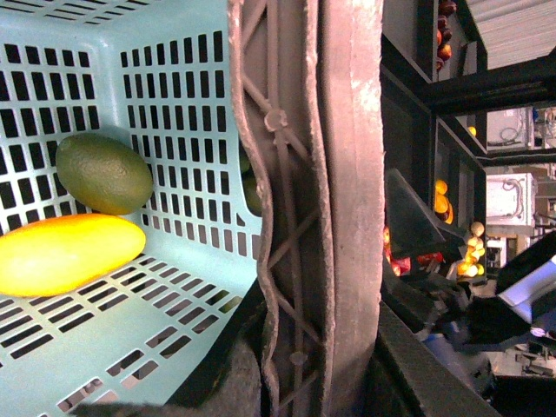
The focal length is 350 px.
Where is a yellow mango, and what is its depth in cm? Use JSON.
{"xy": [50, 256], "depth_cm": 25.1}
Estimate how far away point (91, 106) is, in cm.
30.6
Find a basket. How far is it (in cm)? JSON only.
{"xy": [134, 71], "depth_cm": 29.9}
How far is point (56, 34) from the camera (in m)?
0.270
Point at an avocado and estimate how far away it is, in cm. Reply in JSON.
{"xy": [105, 175], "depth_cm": 28.2}
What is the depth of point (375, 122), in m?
0.072
